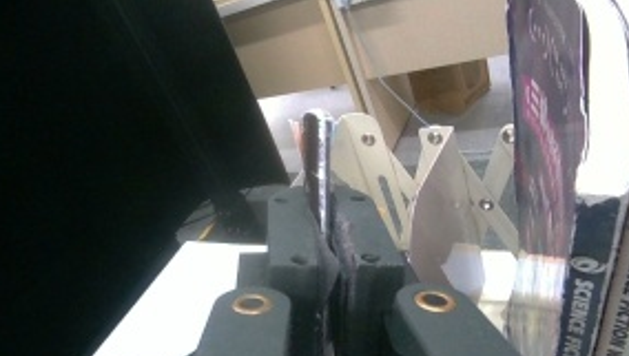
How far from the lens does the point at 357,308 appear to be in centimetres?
8.1

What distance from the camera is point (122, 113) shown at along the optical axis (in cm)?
144.1

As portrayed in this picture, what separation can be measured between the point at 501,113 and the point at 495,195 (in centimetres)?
164.1

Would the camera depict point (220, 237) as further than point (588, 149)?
Yes

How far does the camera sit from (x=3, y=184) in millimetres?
1136

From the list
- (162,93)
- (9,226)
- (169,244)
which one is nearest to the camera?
(9,226)

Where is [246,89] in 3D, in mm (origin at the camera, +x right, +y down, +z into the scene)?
(-209, -270, 1471)

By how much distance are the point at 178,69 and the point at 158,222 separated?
515mm

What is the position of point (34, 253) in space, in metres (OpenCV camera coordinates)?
(-0.740, 0.199, 1.202)

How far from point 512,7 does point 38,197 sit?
128.9 centimetres

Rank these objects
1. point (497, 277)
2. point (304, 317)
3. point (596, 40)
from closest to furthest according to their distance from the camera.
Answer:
point (304, 317)
point (596, 40)
point (497, 277)

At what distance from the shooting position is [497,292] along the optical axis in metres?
0.380

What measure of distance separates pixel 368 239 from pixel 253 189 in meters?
1.614

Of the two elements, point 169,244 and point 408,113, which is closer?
point 169,244

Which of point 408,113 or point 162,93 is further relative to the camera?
point 408,113

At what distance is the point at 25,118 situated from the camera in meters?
1.188

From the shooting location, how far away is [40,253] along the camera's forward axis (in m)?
1.218

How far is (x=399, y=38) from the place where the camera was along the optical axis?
156.3cm

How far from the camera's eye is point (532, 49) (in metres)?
0.217

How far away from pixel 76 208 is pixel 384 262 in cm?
141.2

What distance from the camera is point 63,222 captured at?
1274mm

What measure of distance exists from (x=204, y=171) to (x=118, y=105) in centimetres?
34.8

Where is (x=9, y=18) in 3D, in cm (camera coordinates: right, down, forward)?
(-76.3, -40.1, 115.0)
